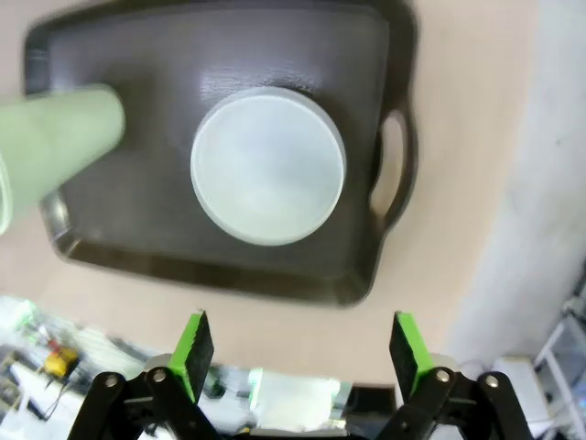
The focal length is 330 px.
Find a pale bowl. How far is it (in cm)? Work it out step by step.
Position in the image: (268, 166)
Edges: (190, 166), (346, 166)
Size in pixels = 346 - 190 = 156 px
True size ~ 11.5 cm
Distance = focal length * true size / size in pixels = 330 * 11.5 / 156 = 24.3 cm
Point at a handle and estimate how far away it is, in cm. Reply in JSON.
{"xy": [389, 175], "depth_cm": 27.0}
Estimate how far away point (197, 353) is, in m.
0.117
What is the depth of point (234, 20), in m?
0.228
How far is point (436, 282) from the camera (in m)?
0.333
